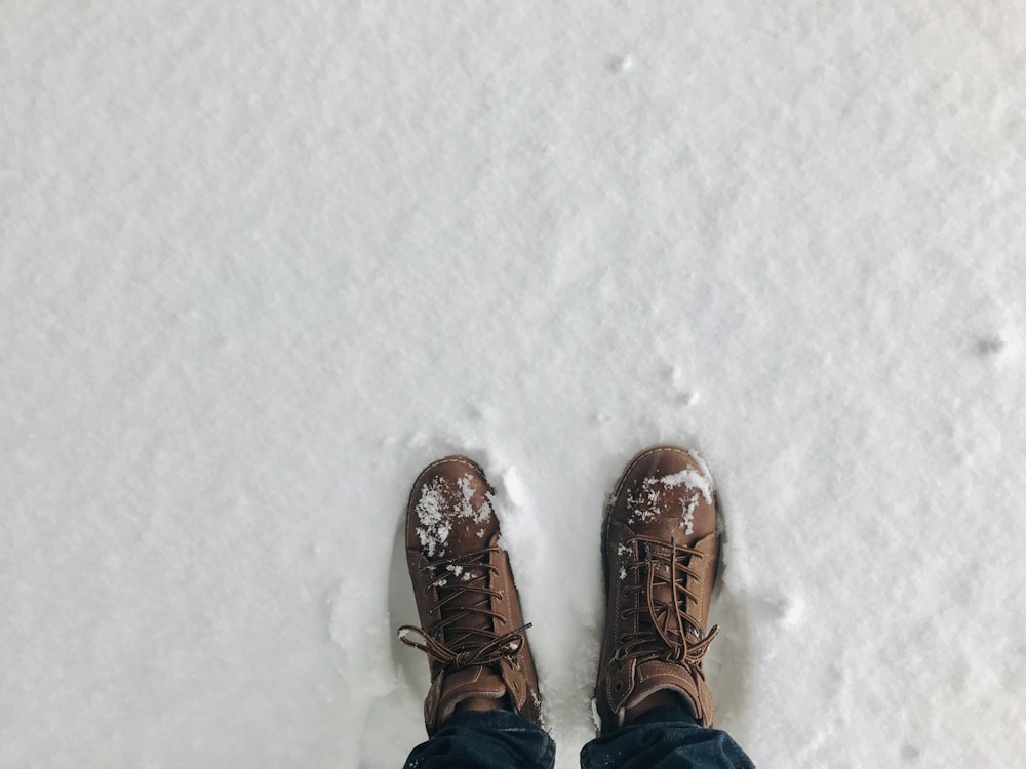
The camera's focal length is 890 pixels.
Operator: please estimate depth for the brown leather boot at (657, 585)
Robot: About 82.0 centimetres.
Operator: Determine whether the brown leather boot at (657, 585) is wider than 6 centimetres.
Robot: yep
